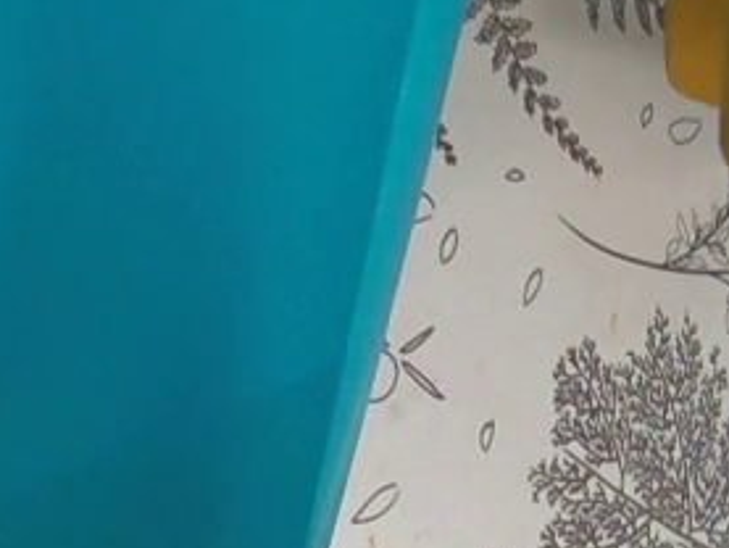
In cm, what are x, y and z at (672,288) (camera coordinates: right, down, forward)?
(4.6, 0.2, 15.9)

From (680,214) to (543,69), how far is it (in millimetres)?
34

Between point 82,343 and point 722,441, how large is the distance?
0.107 meters

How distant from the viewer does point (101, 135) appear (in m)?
0.097

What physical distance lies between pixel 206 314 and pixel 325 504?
0.90 inches

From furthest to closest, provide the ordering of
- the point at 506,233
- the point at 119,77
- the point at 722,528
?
the point at 722,528, the point at 506,233, the point at 119,77

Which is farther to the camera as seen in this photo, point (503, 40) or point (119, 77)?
point (503, 40)

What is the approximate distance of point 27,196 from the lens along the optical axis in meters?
0.094

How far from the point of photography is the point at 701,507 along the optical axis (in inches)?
6.21

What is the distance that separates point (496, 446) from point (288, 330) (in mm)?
42

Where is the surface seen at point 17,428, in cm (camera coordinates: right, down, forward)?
(-3.2, 1.4, 9.2)

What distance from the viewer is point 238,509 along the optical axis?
0.100 m

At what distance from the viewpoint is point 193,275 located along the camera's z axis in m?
0.100

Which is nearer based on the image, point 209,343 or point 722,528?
point 209,343

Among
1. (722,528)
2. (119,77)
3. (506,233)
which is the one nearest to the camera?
(119,77)

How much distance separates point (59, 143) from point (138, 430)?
0.092ft

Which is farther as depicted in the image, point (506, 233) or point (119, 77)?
point (506, 233)

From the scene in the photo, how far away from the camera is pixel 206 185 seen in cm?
10.1

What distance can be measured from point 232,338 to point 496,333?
46 mm

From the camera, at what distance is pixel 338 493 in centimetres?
11.4

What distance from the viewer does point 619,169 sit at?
0.154m

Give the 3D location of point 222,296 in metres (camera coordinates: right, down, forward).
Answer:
(-0.014, 0.002, 0.100)

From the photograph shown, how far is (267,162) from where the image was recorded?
0.103 m
